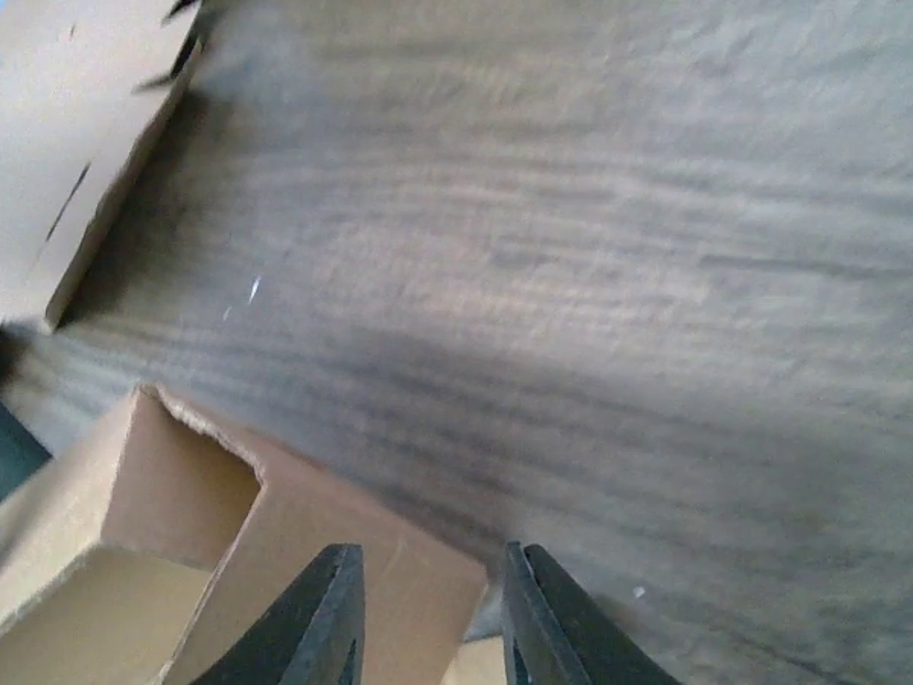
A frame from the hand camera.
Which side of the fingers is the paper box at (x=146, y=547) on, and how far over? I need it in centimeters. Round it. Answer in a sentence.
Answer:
The side-to-side move that centers the gripper on the paper box at (x=146, y=547) is 5 centimeters to the left.
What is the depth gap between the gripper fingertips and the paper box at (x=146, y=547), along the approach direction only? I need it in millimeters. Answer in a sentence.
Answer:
Only counting the approach direction, the paper box at (x=146, y=547) is forward of the fingertip plane by 10 millimeters.
